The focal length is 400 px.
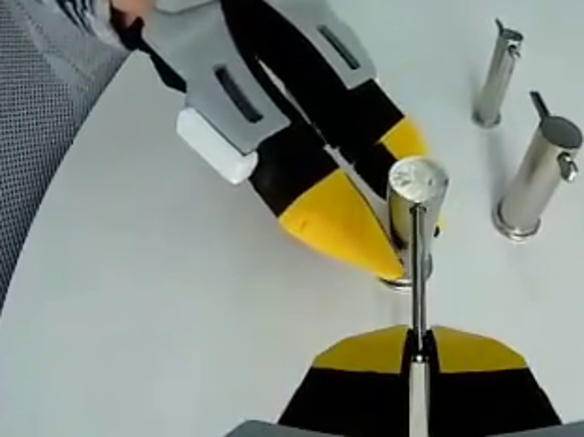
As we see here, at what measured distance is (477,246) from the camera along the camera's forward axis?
0.173 metres

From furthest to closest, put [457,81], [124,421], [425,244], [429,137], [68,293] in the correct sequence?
[457,81] → [429,137] → [68,293] → [124,421] → [425,244]

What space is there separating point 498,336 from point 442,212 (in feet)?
0.223

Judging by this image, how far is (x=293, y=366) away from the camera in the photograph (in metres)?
0.156

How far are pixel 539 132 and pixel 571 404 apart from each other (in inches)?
4.61

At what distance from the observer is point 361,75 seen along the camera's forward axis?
0.509 feet

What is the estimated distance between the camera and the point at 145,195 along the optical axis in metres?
0.215

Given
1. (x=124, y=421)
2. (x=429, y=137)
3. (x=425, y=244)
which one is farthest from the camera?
(x=429, y=137)

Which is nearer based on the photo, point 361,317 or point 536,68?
point 361,317

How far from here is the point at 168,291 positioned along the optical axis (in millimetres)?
182

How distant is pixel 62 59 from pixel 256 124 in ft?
0.808

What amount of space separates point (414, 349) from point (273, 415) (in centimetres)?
7.0

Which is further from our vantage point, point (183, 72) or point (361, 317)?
point (361, 317)

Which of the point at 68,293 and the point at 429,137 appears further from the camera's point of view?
the point at 429,137

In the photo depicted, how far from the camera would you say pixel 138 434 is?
14.5 centimetres

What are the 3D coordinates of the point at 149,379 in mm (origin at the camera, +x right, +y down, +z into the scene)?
(-66, 72, 159)

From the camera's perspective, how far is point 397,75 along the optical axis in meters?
0.248

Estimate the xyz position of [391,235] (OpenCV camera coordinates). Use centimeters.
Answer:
(3.5, 0.6, 14.0)

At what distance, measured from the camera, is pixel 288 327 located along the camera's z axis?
0.166 metres

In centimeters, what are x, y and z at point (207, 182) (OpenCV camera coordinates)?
(-4.7, -1.8, 21.5)

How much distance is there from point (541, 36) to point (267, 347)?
0.322 meters

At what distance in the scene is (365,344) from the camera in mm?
104

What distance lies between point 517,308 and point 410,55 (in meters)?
0.195
